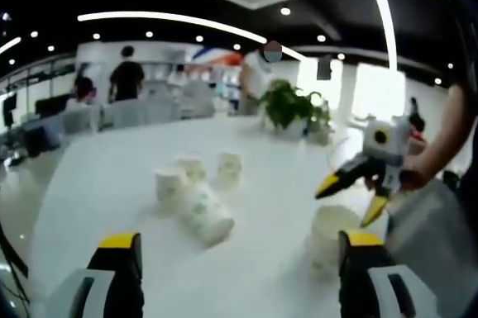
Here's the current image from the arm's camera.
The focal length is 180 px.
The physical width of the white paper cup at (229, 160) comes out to 57 mm.
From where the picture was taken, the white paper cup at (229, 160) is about 394 mm away.
